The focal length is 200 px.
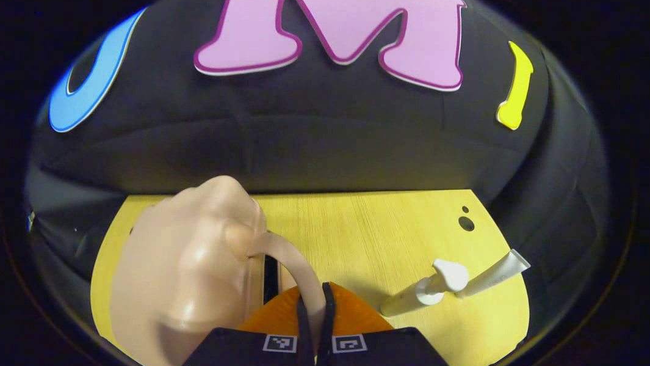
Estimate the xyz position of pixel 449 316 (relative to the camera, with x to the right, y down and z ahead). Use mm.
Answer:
(240, 278, 227)

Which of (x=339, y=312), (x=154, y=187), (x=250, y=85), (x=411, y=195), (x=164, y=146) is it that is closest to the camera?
(x=339, y=312)

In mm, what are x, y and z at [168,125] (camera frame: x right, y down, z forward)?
(-223, -100, 204)

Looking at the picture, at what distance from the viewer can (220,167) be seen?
30.8 centimetres

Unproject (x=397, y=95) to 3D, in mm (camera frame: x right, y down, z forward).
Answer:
(101, -142, 241)

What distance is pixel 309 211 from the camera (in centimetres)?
42.3

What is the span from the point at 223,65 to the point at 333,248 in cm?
37.4

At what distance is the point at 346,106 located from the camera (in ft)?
0.82

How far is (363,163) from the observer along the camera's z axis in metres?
0.36

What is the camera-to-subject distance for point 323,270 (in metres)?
0.31

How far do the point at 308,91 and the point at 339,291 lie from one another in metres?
0.24

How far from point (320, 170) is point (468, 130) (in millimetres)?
316

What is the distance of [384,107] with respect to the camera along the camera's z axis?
10.11 inches

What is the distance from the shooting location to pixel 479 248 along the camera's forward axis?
35.8 cm

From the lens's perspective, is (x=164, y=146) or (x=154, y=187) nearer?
(x=164, y=146)

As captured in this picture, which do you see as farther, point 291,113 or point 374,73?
point 291,113

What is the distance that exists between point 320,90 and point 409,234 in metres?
0.36

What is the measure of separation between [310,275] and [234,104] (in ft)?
0.77

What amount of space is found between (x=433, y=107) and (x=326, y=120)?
17.5 centimetres

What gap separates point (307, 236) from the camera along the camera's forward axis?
37.1 centimetres

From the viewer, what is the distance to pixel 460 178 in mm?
451

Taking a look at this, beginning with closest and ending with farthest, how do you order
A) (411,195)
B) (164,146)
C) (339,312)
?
1. (339,312)
2. (164,146)
3. (411,195)

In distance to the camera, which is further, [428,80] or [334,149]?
[334,149]
